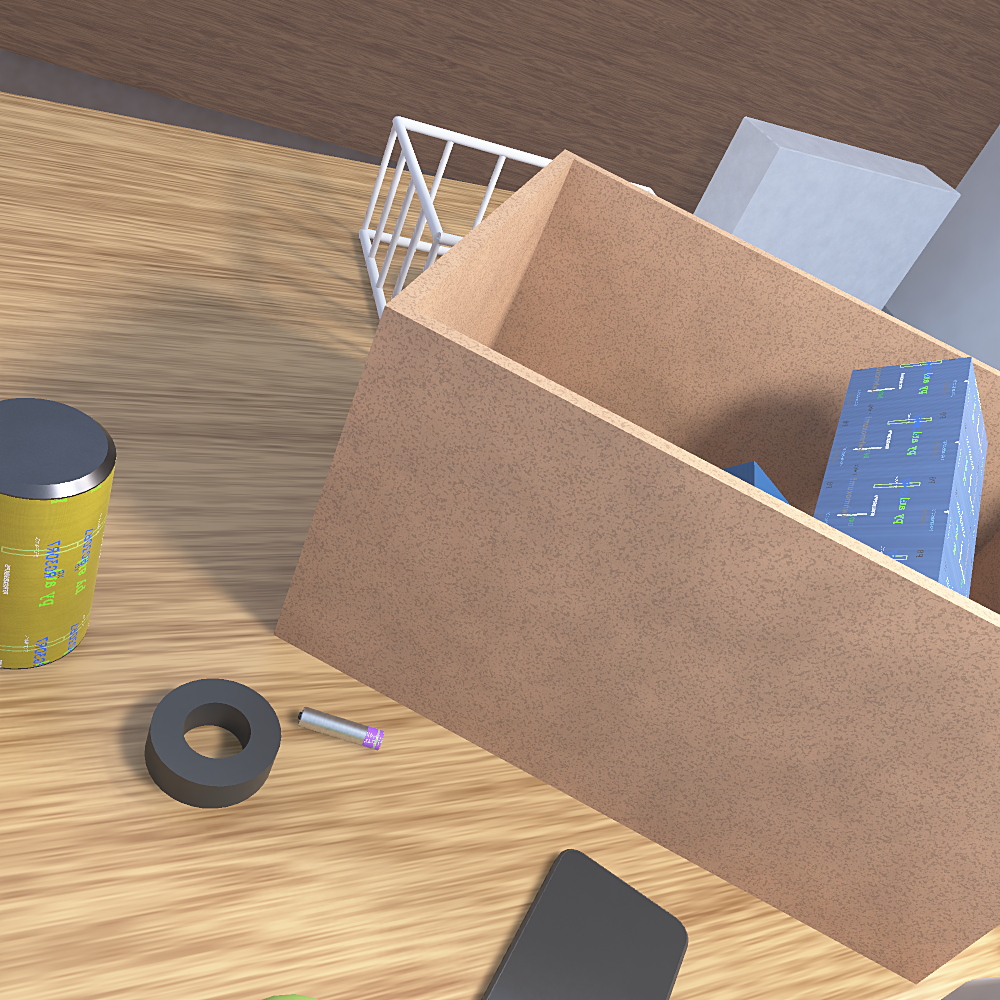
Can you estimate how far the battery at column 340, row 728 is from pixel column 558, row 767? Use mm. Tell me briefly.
My estimate is 120 millimeters.
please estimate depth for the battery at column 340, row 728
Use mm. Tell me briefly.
The battery at column 340, row 728 sits about 516 millimeters away.
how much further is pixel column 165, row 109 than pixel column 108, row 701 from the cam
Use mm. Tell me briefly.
Pixel column 165, row 109 sits 2657 millimeters further back.
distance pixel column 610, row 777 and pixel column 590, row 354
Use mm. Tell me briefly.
The distance is about 323 millimeters.
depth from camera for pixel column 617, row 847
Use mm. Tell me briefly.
Close to 535 millimeters.
